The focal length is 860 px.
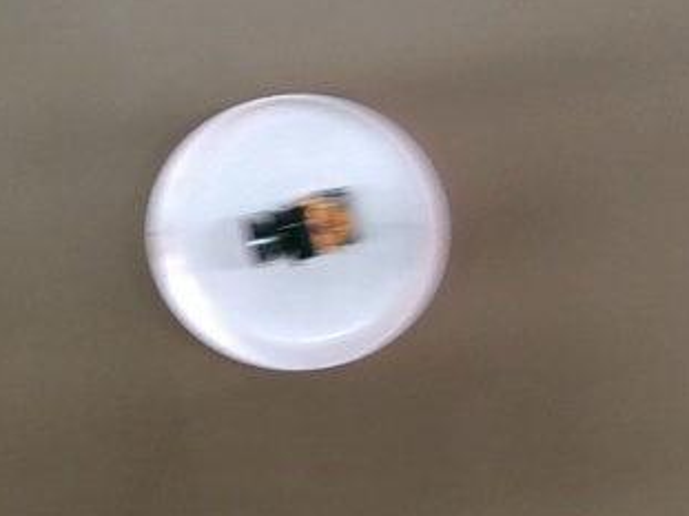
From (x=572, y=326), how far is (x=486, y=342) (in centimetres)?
6.2

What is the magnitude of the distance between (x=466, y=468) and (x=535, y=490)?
0.186 ft

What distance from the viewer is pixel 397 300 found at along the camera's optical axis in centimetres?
57.7

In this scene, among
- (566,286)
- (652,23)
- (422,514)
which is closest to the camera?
(652,23)

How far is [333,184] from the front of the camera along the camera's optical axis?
1.832ft

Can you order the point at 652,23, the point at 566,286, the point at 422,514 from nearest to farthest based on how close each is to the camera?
1. the point at 652,23
2. the point at 566,286
3. the point at 422,514

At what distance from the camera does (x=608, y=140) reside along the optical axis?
1.827ft

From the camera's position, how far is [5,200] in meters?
0.558

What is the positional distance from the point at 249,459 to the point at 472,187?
0.826 feet

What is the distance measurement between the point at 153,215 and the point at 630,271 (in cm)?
32.3

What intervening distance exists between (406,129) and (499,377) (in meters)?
0.190

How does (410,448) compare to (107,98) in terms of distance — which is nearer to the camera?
(107,98)

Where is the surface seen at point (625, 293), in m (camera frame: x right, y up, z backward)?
(0.197, -0.025, -0.590)

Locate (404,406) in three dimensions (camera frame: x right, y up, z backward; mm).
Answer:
(43, -106, -612)

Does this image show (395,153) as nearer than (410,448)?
Yes

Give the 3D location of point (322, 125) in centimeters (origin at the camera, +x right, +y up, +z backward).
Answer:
(-1.3, 8.4, -54.5)

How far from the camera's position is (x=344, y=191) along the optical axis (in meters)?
0.559

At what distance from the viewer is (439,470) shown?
2.063 feet

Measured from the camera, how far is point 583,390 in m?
0.612

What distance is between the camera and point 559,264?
0.582 m

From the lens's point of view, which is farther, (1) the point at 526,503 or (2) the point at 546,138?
(1) the point at 526,503

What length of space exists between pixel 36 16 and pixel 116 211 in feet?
0.420

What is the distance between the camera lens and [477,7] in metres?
0.528
